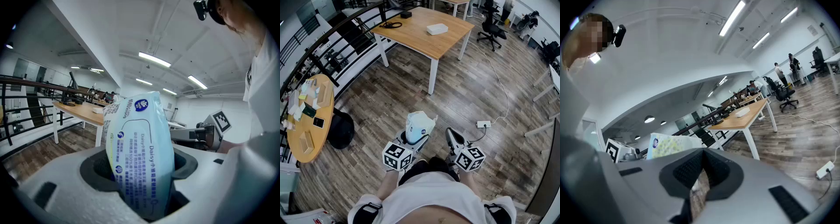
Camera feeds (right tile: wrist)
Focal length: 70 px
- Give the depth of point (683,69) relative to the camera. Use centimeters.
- About 208.5 cm
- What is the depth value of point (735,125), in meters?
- About 0.763 m
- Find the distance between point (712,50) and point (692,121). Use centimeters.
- About 577.1 cm
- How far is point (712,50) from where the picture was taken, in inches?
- About 106.9 in
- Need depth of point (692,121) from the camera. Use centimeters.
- About 673.0 cm
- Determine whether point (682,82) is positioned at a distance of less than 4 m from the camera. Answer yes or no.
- Yes
